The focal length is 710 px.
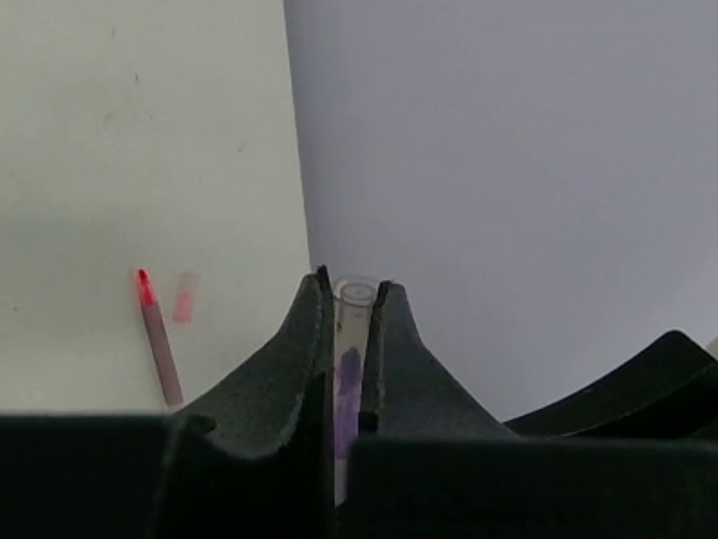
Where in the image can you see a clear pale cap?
(353,301)

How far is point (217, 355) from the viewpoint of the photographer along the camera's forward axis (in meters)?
0.593

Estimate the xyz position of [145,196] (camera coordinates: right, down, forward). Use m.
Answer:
(-0.154, -0.054, 0.517)

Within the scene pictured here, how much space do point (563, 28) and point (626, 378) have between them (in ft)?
1.981

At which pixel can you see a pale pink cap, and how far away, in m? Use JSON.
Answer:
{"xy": [185, 297], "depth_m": 0.554}

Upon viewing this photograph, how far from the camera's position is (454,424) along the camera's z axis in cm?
8.0

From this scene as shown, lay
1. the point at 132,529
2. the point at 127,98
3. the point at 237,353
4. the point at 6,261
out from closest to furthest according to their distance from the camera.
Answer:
the point at 132,529, the point at 6,261, the point at 127,98, the point at 237,353

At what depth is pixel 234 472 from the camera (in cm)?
4.5

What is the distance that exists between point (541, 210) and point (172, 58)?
0.403 metres

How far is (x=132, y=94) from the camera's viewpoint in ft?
1.676

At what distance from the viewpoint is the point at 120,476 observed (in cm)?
3.4

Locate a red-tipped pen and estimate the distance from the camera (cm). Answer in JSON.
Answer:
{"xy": [156, 337], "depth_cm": 51.6}

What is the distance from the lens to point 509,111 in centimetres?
74.8

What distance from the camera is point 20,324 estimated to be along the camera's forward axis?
16.02 inches

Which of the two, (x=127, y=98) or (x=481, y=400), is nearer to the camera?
(x=127, y=98)

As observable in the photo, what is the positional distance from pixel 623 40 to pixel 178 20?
442 millimetres

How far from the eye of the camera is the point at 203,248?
0.583 meters

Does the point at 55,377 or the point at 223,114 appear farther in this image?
the point at 223,114

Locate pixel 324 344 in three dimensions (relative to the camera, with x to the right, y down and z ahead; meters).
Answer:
(-0.005, 0.011, 0.106)

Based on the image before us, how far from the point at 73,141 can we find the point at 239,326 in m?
0.231
